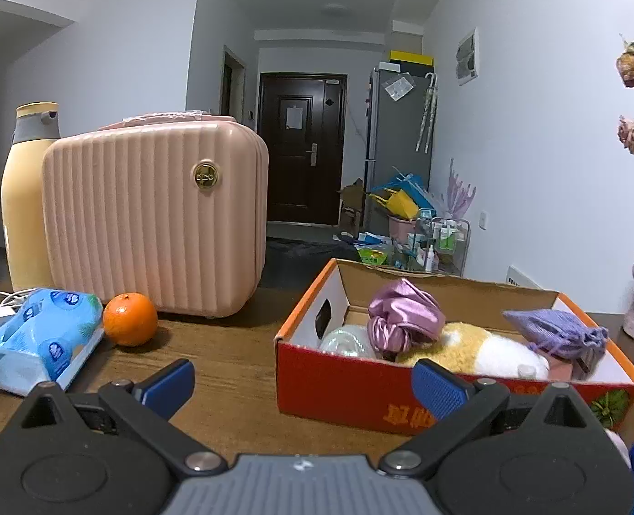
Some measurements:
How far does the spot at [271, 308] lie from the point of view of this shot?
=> The depth is 44.9 cm.
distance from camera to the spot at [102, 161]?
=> The camera is 33.1 cm from the spot at [102, 161].
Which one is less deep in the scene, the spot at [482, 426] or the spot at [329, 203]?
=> The nearer one is the spot at [482, 426].
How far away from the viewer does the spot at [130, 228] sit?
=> The depth is 35.5 cm.
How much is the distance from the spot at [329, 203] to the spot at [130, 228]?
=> Around 443.7 cm, point to point.
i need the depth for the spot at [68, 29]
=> 204.3 cm, roughly.
